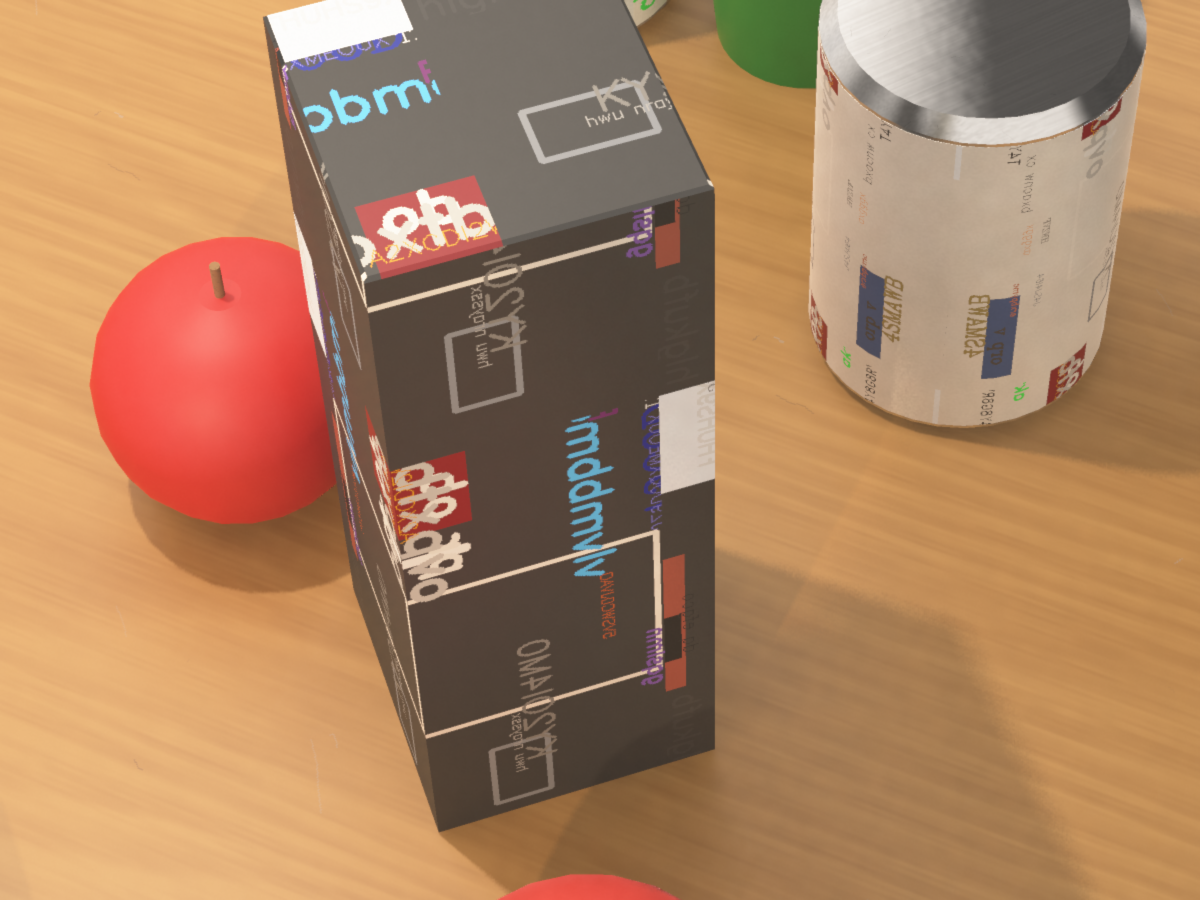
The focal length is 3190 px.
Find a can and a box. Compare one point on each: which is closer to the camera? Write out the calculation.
Can: pixel (969, 198), depth ≈ 71.7 cm
Box: pixel (512, 380), depth ≈ 60.4 cm
Compare the depths: 60.4 < 71.7
Closer to the camera: box
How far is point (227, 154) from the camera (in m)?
0.851
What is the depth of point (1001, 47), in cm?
71.4
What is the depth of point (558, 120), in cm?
59.1
